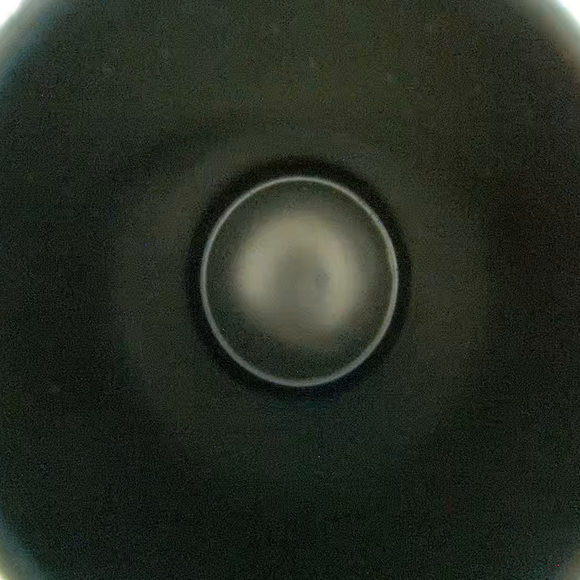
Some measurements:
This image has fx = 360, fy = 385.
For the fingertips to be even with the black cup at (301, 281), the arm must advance 5.5 centimeters.
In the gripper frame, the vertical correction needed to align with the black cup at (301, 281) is 2.6 centimeters up.
